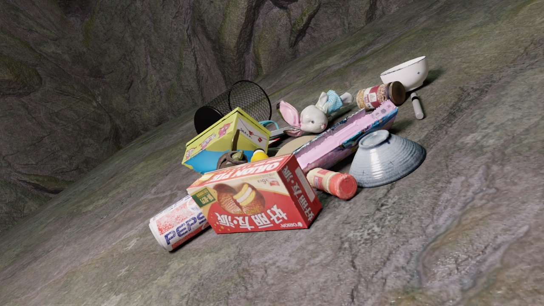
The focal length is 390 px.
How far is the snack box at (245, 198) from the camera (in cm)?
69.6
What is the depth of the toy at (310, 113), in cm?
103.2
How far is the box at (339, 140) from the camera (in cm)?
77.1
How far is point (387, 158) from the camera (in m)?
0.64
